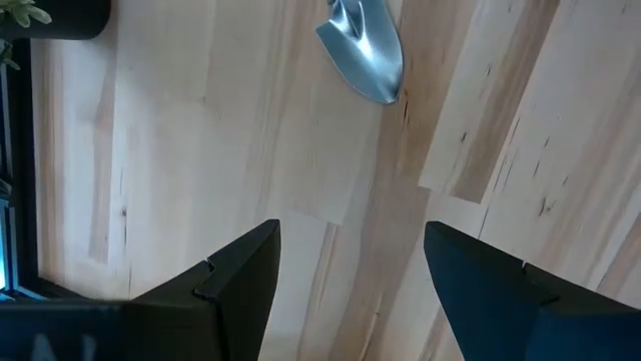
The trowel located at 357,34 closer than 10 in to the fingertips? yes
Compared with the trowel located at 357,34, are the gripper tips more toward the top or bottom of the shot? bottom
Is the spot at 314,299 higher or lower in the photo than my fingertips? lower
